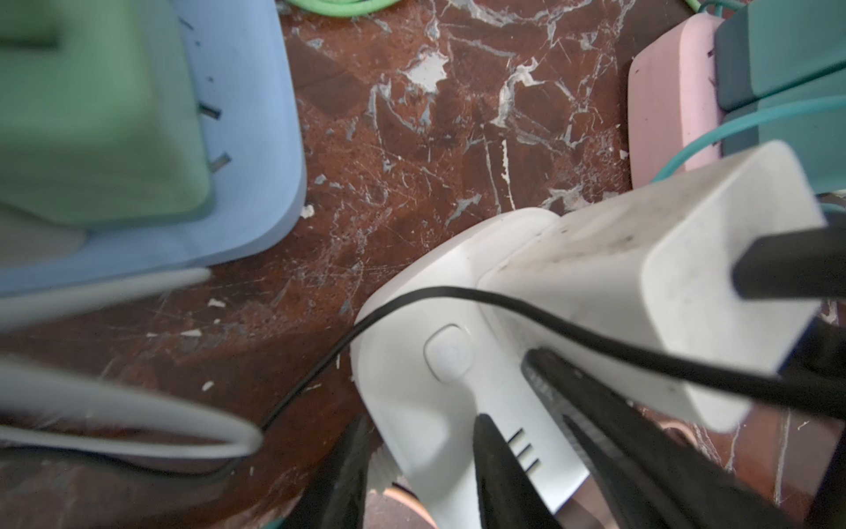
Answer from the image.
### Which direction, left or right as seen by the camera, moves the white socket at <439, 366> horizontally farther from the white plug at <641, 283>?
left

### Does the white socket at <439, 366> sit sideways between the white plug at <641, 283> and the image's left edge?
yes

